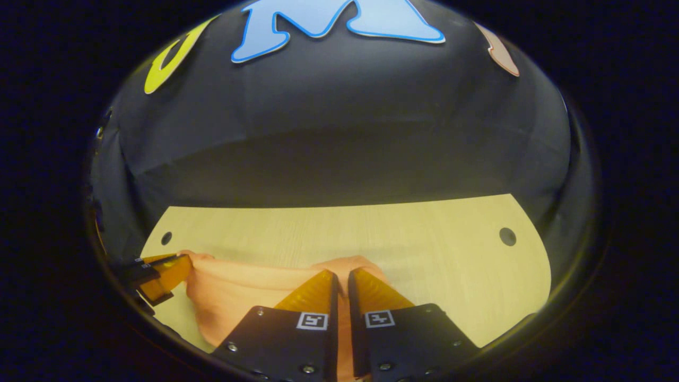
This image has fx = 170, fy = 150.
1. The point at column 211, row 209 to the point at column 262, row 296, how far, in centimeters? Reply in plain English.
The segment joining the point at column 211, row 209 and the point at column 262, row 296 has a length of 33.8 centimeters.
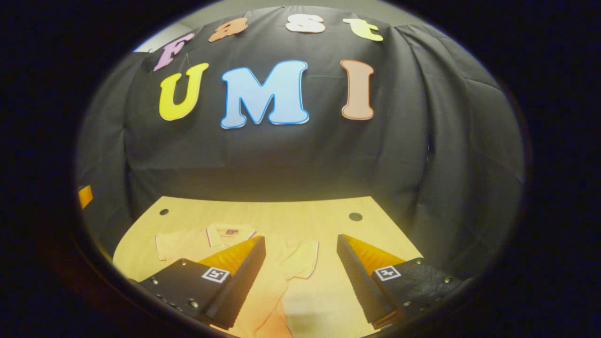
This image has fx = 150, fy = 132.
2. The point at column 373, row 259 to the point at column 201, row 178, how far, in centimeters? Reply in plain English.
The segment joining the point at column 373, row 259 and the point at column 201, row 178 has a length of 72.1 centimeters.
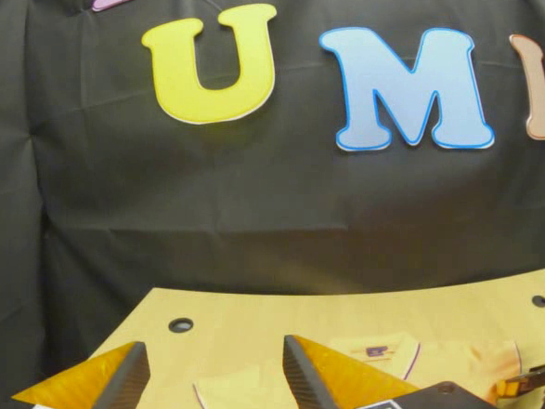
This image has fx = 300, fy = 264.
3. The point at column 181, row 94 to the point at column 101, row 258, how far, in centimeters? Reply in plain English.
The segment joining the point at column 181, row 94 and the point at column 101, row 258 has a length of 60.5 centimeters.
